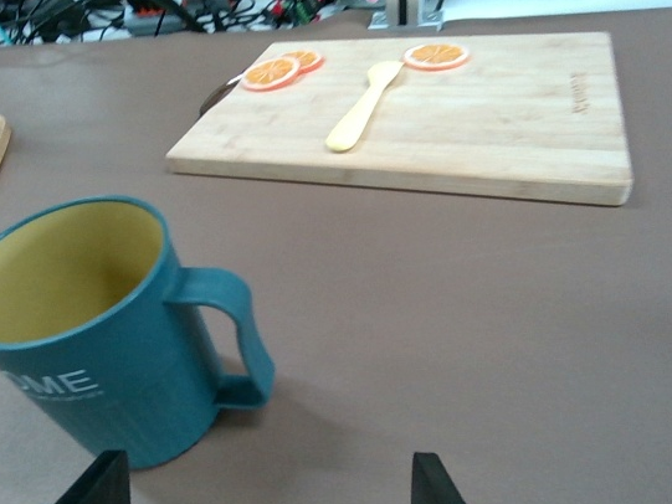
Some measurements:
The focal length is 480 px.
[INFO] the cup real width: 7.8 cm
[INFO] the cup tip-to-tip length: 12.1 cm
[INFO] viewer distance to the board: 37.8 cm
